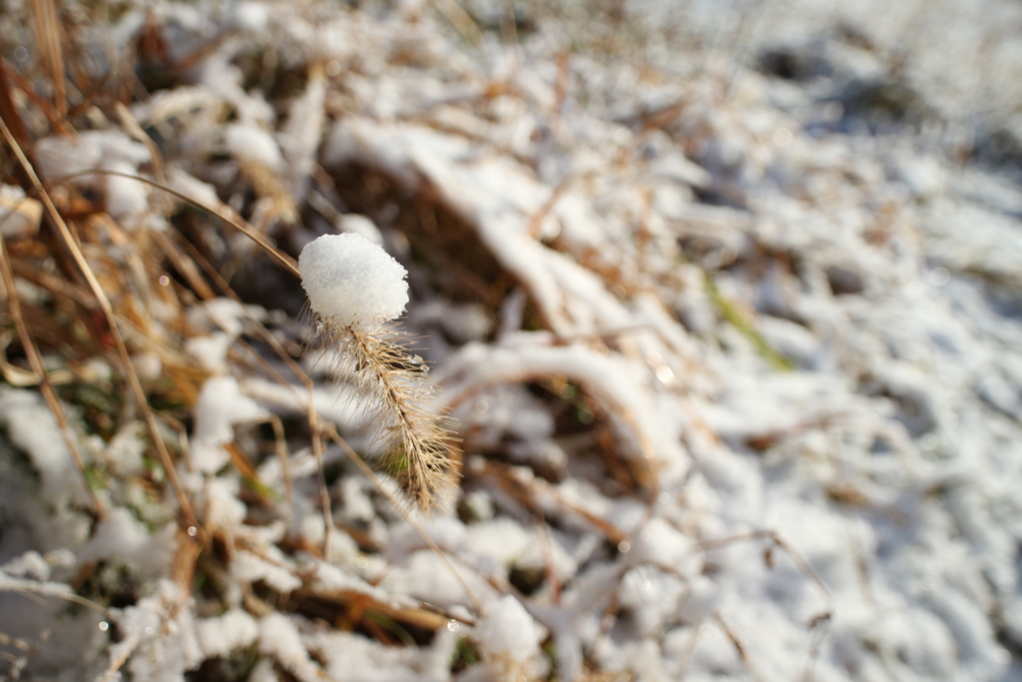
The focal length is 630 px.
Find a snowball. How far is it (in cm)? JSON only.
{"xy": [352, 281], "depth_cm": 13.6}
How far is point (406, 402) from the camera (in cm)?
16.6
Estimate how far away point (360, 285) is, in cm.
13.6
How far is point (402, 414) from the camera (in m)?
0.16
